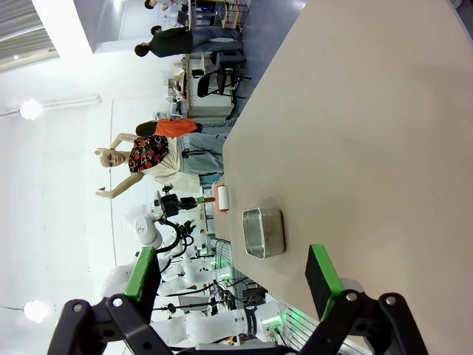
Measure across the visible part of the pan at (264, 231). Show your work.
Physical span: about 11.4 cm
Edge pixels: (261, 208), (266, 257)
Span in pixels = sqrt((266 - 261)^2 + (257 - 208)^2) = 49 px
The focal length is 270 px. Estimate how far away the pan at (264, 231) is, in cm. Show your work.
Depth = focal length * physical span / span in pixels = 270 * 11.4 / 49 = 62.8 cm
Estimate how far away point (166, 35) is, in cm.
289.4
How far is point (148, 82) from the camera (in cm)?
447.1
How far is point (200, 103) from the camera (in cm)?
471.1
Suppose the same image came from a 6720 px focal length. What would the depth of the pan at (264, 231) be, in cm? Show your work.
Depth = focal length * physical span / span in pixels = 6720 * 11.4 / 49 = 1563.4 cm
